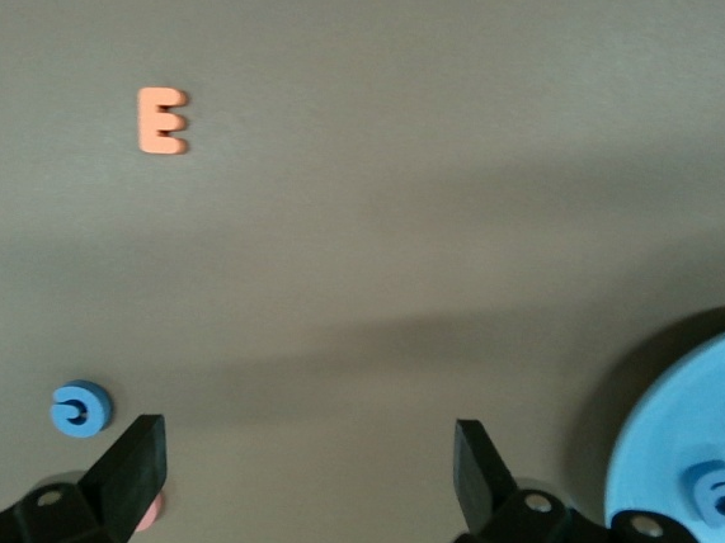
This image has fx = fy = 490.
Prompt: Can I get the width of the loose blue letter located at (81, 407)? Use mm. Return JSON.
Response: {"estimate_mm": 34}

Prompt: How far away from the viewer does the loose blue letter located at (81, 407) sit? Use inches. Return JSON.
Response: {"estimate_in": 11.0}

